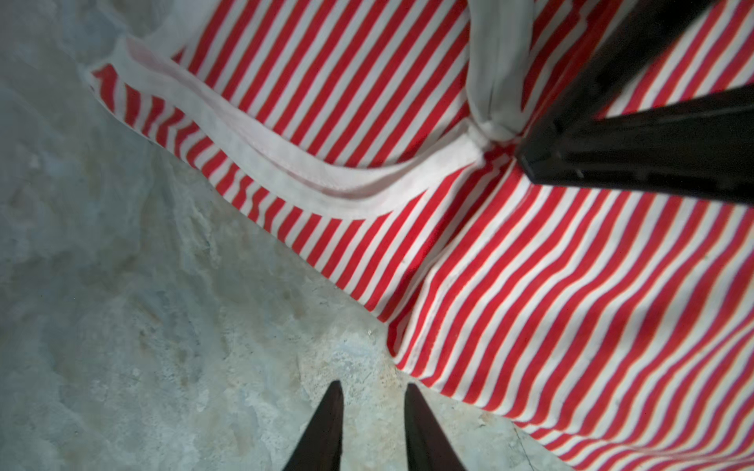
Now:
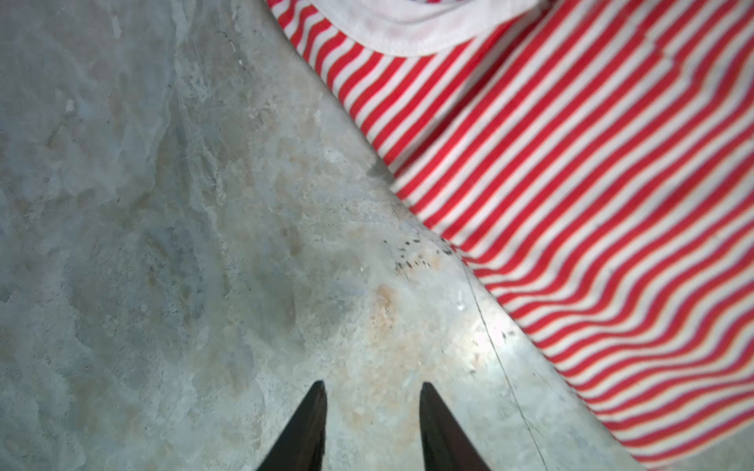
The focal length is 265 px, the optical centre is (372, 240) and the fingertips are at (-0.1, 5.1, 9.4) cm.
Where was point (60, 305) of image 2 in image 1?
[40, 371]
